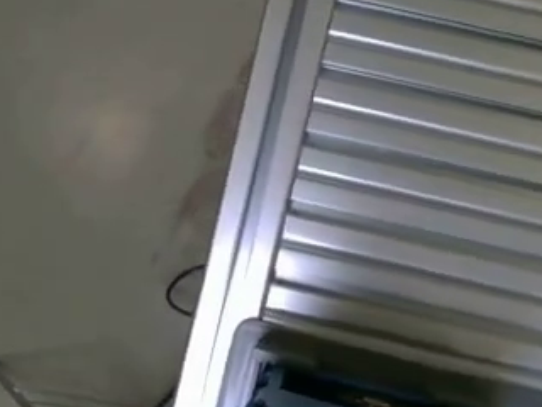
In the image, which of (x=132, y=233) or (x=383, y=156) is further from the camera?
(x=132, y=233)

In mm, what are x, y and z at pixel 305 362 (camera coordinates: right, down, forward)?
(18, 82, 340)

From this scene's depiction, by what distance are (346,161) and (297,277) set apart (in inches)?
2.78

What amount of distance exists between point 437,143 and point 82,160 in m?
0.989

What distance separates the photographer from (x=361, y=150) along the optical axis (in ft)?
1.253

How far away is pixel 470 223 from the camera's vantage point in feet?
1.219

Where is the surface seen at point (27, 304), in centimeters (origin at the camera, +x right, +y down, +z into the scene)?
(-44.9, 18.7, 123.0)

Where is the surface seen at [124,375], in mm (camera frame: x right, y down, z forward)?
(-266, 313, 1200)

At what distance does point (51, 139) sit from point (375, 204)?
1.017m

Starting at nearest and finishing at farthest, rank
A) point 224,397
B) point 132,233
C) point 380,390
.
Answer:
point 380,390
point 224,397
point 132,233

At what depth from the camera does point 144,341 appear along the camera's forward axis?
120.5 centimetres

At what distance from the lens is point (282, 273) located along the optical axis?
0.375 metres

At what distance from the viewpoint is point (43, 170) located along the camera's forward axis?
1262 millimetres

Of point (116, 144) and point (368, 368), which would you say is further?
point (116, 144)

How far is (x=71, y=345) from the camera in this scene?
1214mm

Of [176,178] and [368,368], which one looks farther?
[176,178]

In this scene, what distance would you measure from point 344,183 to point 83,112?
986 mm

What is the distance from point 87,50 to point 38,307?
19.35 inches

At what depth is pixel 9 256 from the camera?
1.245m

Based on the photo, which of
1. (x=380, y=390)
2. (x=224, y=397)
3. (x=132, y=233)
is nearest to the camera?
(x=380, y=390)

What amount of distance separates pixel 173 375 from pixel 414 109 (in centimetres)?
92.6

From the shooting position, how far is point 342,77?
385 mm

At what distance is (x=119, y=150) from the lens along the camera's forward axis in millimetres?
1256
